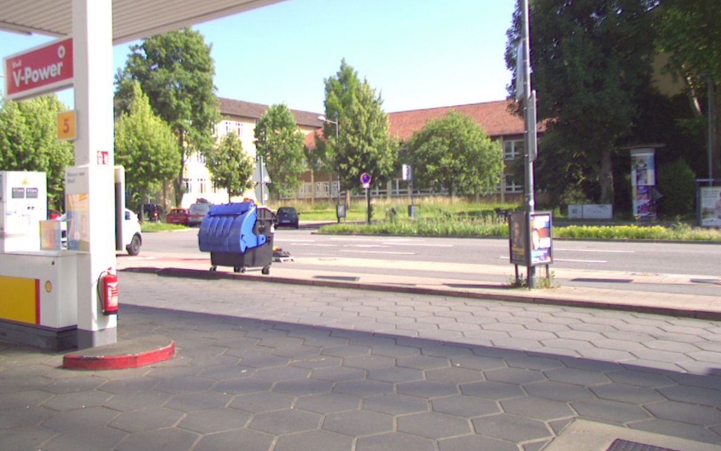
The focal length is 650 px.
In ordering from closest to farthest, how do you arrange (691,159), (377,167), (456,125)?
(377,167), (691,159), (456,125)

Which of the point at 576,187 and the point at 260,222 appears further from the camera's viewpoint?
the point at 576,187

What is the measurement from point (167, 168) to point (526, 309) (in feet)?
108

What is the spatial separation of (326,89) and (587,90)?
1161 inches

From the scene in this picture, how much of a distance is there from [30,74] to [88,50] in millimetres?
1179

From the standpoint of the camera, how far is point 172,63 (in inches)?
2763

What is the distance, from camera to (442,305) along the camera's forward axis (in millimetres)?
9530

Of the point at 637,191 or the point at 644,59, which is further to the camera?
the point at 644,59

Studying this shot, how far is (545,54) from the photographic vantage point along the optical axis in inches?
1566

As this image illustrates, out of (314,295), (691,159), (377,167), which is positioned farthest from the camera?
(691,159)

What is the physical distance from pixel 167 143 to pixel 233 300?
30.7m

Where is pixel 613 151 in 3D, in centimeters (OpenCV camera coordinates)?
(1565, -450, 4161)

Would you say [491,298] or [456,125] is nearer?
[491,298]

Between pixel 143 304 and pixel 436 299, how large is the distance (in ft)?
15.1

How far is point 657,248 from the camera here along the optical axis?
73.7 ft

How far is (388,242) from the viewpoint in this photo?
1080 inches

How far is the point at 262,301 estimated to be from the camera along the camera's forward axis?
10.1m

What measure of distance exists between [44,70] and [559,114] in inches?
1450

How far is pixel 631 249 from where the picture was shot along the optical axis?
22326mm

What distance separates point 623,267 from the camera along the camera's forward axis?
1772 cm

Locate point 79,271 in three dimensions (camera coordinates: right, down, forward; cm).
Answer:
(-294, 47, 655)

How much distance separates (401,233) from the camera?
1162 inches

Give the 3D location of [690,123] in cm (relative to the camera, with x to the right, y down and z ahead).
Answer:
(1928, -588, 3959)
